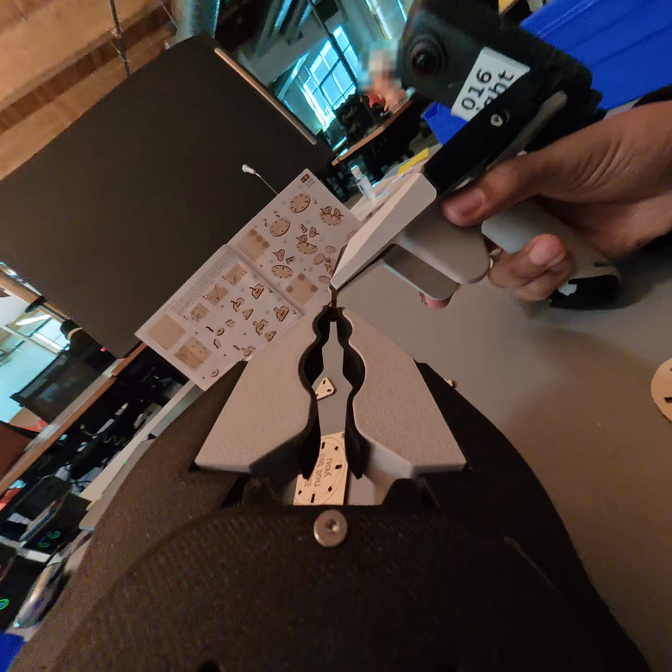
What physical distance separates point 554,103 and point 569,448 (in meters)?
0.165

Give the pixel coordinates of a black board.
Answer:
(145, 182)

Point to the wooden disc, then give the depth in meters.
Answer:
(662, 392), 0.127 meters

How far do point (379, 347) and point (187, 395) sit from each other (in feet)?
1.923

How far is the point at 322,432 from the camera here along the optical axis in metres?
0.253

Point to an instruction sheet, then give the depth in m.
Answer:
(254, 283), 0.415 m

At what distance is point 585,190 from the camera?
0.141 metres

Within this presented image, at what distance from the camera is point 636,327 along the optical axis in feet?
0.502

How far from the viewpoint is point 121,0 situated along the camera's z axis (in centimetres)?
301.7

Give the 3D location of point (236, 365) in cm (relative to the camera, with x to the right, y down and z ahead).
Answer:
(-3.3, 1.0, 9.4)

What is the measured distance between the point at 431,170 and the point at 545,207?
0.293ft

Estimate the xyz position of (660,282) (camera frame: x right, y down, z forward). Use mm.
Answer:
(185, -30, 161)

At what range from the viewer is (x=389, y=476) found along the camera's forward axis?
68mm

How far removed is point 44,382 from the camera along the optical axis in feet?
6.322

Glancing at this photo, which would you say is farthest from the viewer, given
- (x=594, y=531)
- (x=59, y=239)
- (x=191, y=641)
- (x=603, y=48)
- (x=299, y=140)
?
(x=299, y=140)

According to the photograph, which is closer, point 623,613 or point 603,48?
point 623,613

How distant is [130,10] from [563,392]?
520.1 centimetres

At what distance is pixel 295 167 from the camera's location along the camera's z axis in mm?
461

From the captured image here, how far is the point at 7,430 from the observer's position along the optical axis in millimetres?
1694

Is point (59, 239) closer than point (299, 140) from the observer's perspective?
Yes
